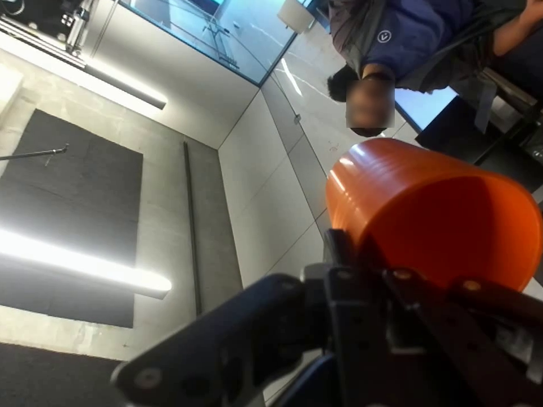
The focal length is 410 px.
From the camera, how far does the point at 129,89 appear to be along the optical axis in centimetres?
439.3

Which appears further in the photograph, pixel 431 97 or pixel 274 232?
pixel 274 232

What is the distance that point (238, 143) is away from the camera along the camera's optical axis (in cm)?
543.7

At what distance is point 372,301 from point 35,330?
305.1 cm

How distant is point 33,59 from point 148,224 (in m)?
2.176

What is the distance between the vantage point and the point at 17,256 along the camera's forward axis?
219.3cm

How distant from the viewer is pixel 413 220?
220mm

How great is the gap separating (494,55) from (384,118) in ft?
1.396

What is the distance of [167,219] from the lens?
4.143 metres

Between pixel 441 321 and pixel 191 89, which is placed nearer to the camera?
pixel 441 321

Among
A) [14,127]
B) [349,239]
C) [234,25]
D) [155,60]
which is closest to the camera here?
[349,239]

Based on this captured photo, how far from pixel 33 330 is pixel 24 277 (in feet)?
1.253

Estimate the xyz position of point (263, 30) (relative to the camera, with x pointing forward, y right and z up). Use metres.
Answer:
(5.090, -0.094, 2.115)

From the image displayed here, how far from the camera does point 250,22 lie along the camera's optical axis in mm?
5126

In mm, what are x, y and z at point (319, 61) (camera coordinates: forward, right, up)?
(4591, 526, 1564)

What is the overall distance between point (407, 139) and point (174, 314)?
2314 mm

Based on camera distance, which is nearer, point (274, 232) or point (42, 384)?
point (42, 384)

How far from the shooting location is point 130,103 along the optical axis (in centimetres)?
494.5

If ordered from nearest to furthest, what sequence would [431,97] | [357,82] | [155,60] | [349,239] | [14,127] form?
[349,239], [357,82], [431,97], [14,127], [155,60]

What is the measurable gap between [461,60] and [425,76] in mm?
133

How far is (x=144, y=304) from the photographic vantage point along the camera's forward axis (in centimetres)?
331.3

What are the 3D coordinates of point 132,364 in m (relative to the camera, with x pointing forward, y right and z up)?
(0.088, -0.030, -0.035)

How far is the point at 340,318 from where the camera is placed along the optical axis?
9.7 centimetres
